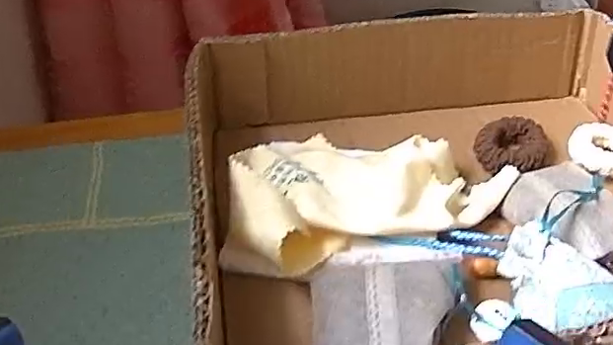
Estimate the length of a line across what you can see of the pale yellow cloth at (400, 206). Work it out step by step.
True size ≈ 13.2 cm
Opposite edges: (230, 205), (497, 208)
Size in the image = √((497 − 230)² + (208 − 205)²) = 267 px
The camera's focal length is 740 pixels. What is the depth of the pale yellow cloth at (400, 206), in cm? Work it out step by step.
Distance from the camera = focal length × true size ÷ size in the image = 740 × 13.2 ÷ 267 = 36.6 cm
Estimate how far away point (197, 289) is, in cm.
25.0
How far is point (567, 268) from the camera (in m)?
0.29
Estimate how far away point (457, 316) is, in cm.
30.3
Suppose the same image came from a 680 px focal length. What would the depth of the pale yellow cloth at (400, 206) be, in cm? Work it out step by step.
Distance from the camera = focal length × true size ÷ size in the image = 680 × 13.2 ÷ 267 = 33.6 cm
